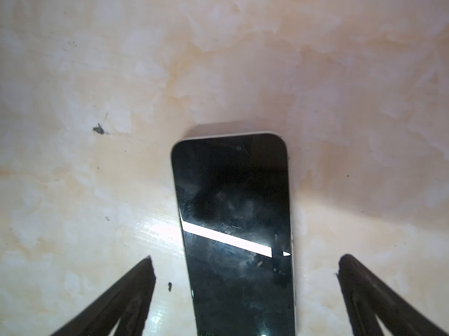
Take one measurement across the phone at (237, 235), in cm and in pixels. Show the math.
Real size ≈ 7.0 cm
Edge pixels: (183, 239), (290, 233)
Apparent size = √((290 − 183)² + (239 − 233)²) = 107 px
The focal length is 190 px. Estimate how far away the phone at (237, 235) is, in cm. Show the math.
Depth = focal length × real size ÷ apparent size = 190 × 7.0 ÷ 107 = 12.4 cm
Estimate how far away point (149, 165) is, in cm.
12.8
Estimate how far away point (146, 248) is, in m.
0.14
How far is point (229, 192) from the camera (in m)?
0.12
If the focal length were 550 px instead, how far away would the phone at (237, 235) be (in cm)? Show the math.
Depth = focal length × real size ÷ apparent size = 550 × 7.0 ÷ 107 = 36.0 cm
